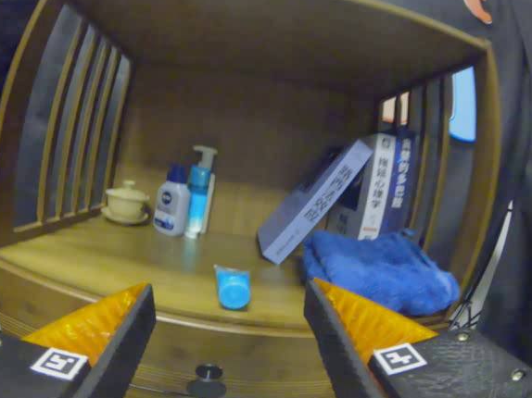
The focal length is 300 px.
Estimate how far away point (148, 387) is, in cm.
23.8
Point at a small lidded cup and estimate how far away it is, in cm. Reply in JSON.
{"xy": [127, 204], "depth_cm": 52.5}
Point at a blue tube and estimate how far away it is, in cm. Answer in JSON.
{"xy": [232, 286], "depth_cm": 27.5}
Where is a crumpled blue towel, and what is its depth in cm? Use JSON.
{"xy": [385, 271], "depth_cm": 28.9}
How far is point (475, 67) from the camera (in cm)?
27.5
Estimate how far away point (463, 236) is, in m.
0.27
